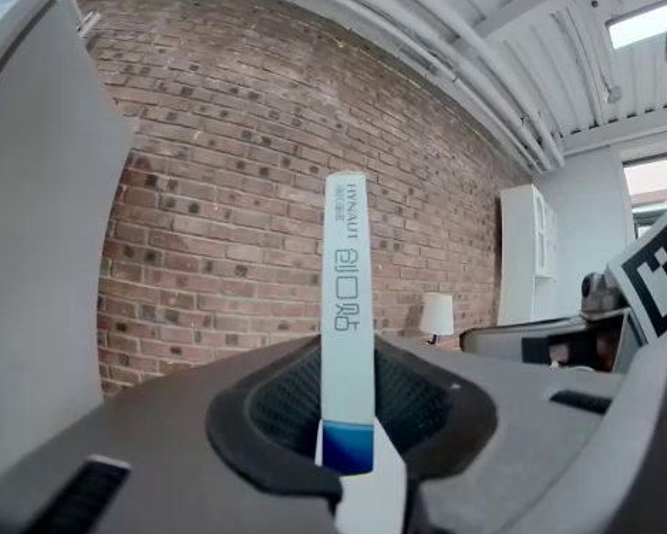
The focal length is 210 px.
What is the true 3D distance from pixel (492,78) to pixel (487,71) (mm)? Answer: 96 millimeters
I want to know how far pixel (188,91) is from the camera. Give it in mm. Answer: 528 millimeters
Could you work out the distance between pixel (457,297) and pixel (457,64) (mm)? Answer: 1500 millimeters
How do pixel (487,71) and pixel (457,64) compare, which is closer to the camera? Answer: Pixel (457,64)
Tell me how far into the scene pixel (408,244) sits, measured from the camera. Give it in mm. Answer: 994 millimeters
